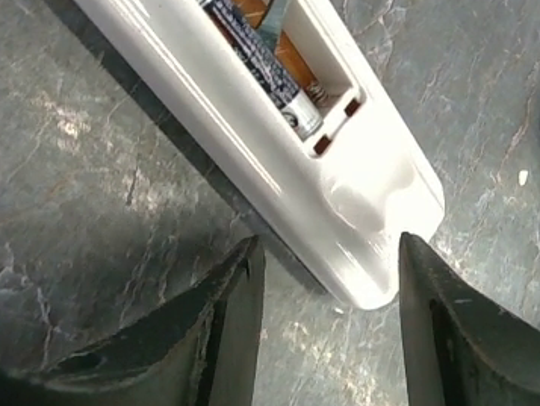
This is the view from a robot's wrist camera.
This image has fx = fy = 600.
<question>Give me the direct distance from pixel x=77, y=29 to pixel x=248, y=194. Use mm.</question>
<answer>~53mm</answer>
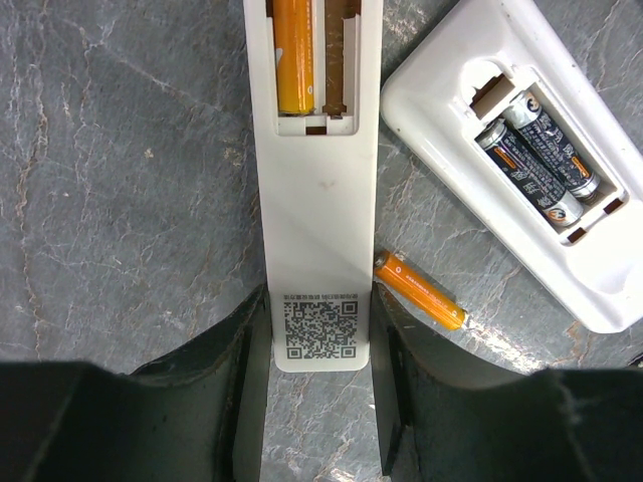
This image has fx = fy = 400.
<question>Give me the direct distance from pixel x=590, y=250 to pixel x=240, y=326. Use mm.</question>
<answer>~114mm</answer>
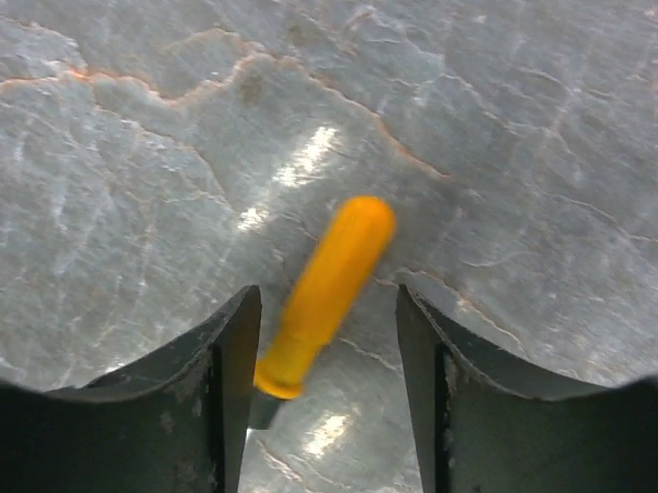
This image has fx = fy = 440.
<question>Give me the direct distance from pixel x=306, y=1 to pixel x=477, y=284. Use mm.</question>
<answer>~112mm</answer>
